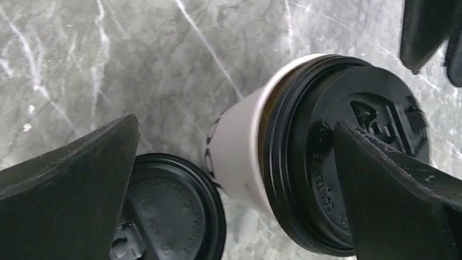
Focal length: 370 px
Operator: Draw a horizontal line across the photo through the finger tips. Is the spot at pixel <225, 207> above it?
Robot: Nope
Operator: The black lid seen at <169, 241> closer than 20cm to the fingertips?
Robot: Yep
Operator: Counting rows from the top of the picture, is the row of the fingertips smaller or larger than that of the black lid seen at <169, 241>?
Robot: Smaller
